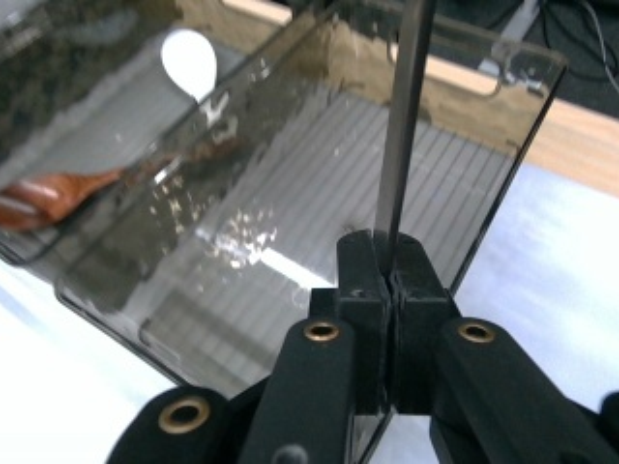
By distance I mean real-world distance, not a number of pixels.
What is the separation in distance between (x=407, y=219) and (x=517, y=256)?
72mm

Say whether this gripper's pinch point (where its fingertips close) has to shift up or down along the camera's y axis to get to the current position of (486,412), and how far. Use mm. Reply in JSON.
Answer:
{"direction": "down", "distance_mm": 17}

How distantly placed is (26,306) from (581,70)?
4.823 ft

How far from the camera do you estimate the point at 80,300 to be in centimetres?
19.6

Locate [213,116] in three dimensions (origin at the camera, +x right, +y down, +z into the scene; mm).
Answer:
(-56, -67, 249)

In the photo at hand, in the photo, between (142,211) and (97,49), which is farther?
(97,49)

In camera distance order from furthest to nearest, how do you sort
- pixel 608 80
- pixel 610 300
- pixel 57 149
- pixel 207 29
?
pixel 608 80 > pixel 207 29 > pixel 57 149 > pixel 610 300

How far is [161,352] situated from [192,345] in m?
0.02

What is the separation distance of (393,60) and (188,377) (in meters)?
0.26

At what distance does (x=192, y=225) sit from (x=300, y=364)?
0.724 feet

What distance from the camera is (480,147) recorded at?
11.96 inches

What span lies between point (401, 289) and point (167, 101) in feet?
1.09

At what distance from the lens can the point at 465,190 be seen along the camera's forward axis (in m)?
0.29

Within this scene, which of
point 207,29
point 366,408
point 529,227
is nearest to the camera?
point 366,408

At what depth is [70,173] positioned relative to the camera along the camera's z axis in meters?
0.33

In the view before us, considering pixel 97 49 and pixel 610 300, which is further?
pixel 97 49

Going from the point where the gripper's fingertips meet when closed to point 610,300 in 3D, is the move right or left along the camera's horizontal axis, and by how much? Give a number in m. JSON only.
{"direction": "right", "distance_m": 0.160}

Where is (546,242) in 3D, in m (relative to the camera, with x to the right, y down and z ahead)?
(0.149, 0.007, 0.256)

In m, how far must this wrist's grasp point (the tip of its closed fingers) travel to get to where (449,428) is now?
0.05

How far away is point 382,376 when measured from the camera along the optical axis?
3.11 inches

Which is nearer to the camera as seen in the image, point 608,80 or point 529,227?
point 529,227

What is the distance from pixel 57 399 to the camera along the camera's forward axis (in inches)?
9.53

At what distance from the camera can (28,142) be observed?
336 millimetres

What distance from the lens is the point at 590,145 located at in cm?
30.4

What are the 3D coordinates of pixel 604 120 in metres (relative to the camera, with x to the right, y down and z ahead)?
(0.231, -0.087, 0.315)

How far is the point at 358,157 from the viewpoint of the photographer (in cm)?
31.0

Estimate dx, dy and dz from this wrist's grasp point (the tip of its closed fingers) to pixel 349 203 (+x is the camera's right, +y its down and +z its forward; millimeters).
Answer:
(13, -26, 178)
